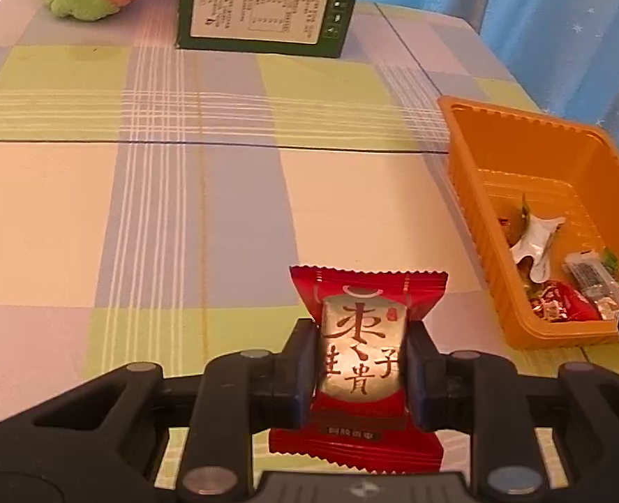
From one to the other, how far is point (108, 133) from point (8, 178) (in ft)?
0.34

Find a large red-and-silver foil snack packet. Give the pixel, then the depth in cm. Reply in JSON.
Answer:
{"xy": [360, 364], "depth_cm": 13.8}

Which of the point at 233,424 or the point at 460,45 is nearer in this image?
the point at 233,424

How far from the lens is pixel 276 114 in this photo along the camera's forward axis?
50.3cm

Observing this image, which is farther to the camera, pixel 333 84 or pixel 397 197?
pixel 333 84

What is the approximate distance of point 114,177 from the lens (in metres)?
0.41

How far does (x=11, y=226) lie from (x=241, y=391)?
1.117ft

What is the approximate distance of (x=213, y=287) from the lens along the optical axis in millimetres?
358

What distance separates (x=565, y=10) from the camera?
810 millimetres

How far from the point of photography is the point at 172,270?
1.183 ft

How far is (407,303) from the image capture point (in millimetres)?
149

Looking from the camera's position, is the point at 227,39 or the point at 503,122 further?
the point at 227,39

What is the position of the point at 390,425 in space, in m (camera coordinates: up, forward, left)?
(-0.048, 0.137, -0.021)

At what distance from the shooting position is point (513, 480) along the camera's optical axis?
60 mm

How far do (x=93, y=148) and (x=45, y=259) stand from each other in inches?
4.95

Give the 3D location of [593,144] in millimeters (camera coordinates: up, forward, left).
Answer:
(113, 500, -308)

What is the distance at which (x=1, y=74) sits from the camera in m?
0.46

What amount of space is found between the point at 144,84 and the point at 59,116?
9.8 cm
